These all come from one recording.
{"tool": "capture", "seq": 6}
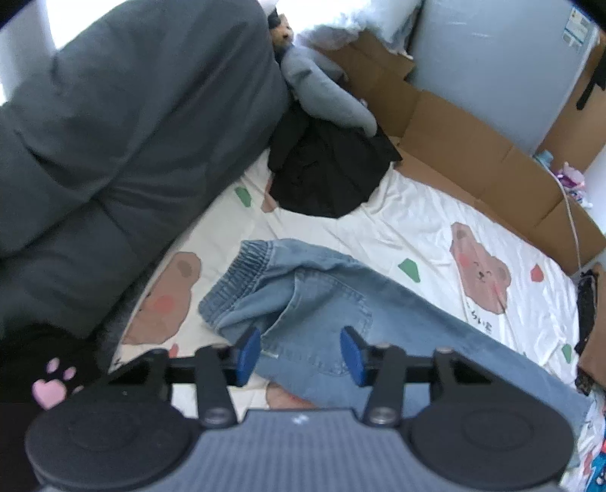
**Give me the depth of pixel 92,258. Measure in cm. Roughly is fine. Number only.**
34

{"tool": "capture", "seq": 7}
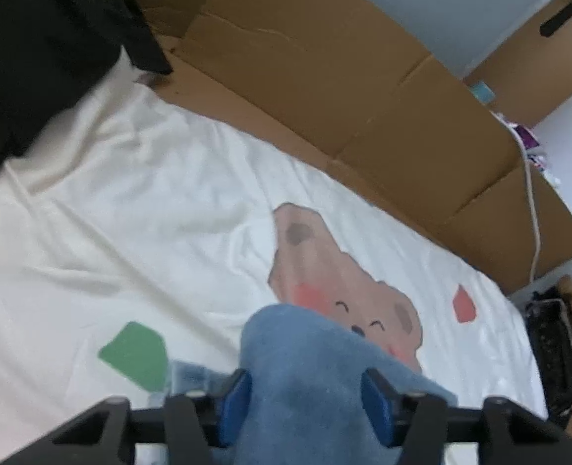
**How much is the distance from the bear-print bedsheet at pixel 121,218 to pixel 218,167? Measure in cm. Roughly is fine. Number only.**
12

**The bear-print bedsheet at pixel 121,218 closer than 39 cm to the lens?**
Yes

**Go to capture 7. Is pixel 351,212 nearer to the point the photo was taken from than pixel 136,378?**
No

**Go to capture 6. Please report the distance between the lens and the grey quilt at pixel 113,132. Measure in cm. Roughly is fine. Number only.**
25

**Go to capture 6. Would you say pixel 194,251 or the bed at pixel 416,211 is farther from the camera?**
bed at pixel 416,211

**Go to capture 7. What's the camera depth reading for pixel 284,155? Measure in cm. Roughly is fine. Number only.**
42

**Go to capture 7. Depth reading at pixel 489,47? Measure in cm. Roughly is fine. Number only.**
44

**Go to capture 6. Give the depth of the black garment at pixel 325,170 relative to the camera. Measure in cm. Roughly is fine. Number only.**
51

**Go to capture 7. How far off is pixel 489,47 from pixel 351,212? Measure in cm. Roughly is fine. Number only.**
35

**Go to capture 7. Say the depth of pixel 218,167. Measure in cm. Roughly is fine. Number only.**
34

